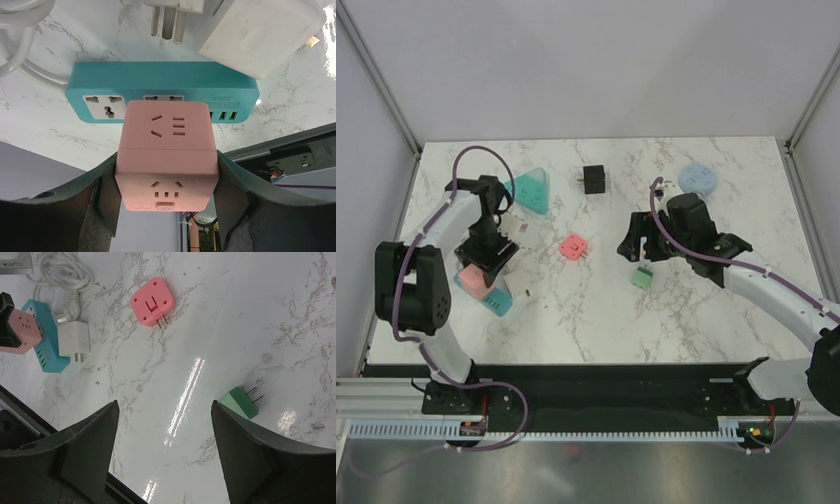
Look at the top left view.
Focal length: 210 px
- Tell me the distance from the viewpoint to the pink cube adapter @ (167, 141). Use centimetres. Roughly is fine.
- 12cm.
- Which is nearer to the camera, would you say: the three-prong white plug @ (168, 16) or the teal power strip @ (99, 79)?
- I'd say the three-prong white plug.
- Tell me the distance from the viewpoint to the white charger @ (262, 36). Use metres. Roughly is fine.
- 0.12m from the camera.
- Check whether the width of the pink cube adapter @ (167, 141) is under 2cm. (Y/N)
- N
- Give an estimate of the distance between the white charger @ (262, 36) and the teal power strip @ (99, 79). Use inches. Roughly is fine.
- About 5in apart.
